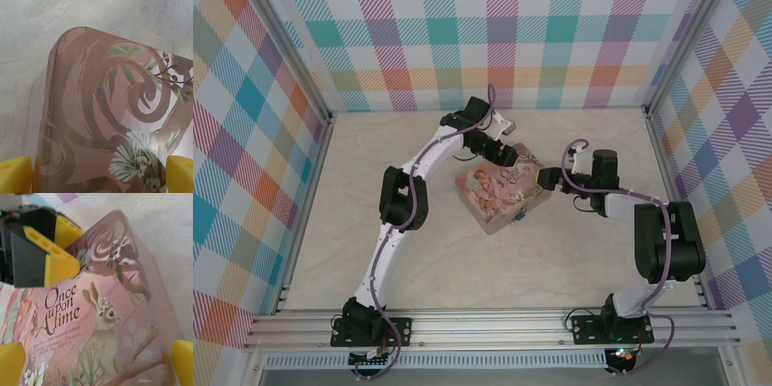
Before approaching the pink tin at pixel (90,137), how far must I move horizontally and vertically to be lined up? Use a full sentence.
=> The in-plane displacement between the gripper axis and the pink tin at pixel (90,137) amounts to 3 millimeters left and 22 millimeters up.
